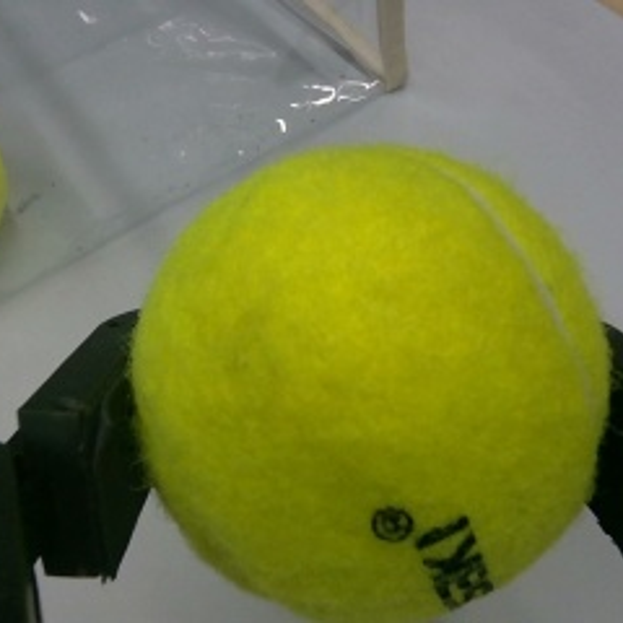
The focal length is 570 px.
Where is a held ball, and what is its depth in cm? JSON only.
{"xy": [364, 377], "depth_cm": 6.0}
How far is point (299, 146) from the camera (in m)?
0.228
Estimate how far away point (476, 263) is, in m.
0.062
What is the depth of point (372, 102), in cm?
23.7
